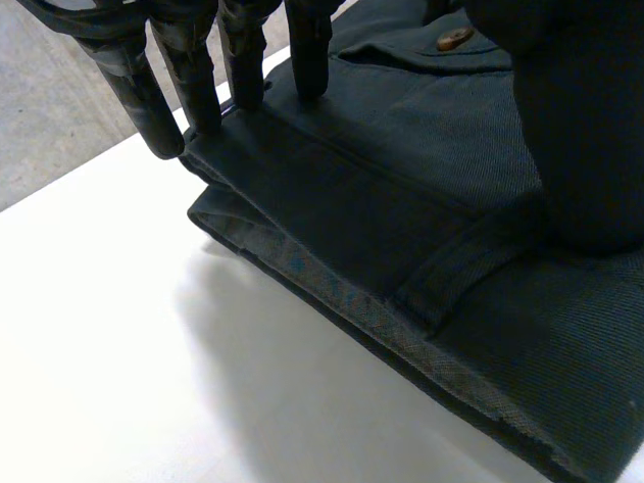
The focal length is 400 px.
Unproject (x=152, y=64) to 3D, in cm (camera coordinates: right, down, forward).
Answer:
(-23.7, -24.7, 55.8)

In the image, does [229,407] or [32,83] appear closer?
[229,407]

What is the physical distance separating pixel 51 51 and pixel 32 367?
396mm

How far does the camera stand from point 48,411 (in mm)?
267

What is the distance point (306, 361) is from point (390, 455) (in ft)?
0.244

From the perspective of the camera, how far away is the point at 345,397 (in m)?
0.231

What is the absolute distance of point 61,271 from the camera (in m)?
0.370

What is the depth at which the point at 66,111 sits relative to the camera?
514 mm

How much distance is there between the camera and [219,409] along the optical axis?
0.241m

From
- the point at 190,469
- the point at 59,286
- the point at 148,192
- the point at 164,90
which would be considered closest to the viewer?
the point at 190,469

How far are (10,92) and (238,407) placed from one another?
0.486 metres

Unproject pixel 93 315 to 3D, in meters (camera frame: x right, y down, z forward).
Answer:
(-0.185, 0.060, 0.322)

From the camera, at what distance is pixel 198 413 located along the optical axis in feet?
0.796

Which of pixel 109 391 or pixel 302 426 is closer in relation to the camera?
pixel 302 426

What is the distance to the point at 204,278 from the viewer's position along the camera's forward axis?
325mm

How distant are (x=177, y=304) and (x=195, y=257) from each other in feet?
0.162

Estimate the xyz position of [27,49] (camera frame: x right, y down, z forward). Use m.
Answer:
(-0.351, -0.228, 0.475)

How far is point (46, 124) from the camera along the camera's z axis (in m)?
0.504

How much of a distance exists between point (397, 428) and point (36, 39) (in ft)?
1.893

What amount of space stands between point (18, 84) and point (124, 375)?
415 mm

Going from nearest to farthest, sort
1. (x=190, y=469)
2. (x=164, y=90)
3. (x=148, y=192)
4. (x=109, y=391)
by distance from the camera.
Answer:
(x=190, y=469)
(x=109, y=391)
(x=148, y=192)
(x=164, y=90)

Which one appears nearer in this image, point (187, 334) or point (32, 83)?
point (187, 334)

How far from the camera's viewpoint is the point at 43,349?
1.006 feet
